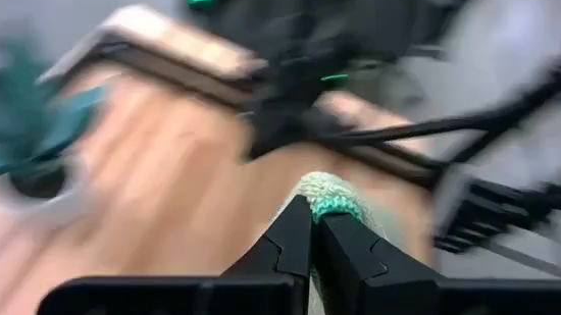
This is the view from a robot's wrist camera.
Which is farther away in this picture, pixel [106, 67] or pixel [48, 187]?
pixel [106, 67]
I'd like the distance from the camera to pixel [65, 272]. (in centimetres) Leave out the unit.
44.3
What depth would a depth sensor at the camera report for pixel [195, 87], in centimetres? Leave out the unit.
67.0
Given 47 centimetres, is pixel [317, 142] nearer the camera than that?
no
